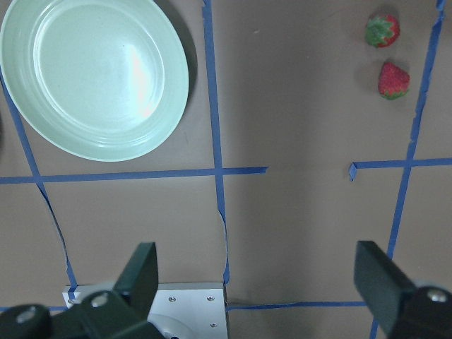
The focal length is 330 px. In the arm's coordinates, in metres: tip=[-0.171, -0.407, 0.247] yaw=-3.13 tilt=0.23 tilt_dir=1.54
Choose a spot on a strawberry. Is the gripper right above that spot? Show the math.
Strawberry: pixel (383, 27)
Spot straight below the gripper: (247, 110)
Gap right in the picture ≈ 0.132 m
Gap up in the picture ≈ 0.087 m
Picture right, in the arm's axes = (cos(yaw), sin(yaw)) = (cos(-3.13), sin(-3.13)) = (-1.000, -0.012)
Picture up, in the arm's axes = (-sin(yaw), cos(yaw)) = (0.012, -1.000)
Move = gap right × picture right + gap up × picture up = 0.132 × (-1.000, -0.012) + 0.087 × (0.012, -1.000) = (-0.131, -0.089) m
Goal = tip + move = (-0.171, -0.407) + (-0.131, -0.089) = (-0.302, -0.496) m
Length of the move = √((-0.131)² + (-0.089)²) = 0.158 m
Lined up (within 0.02 m)? 0.158 ≥ 0.02, so no
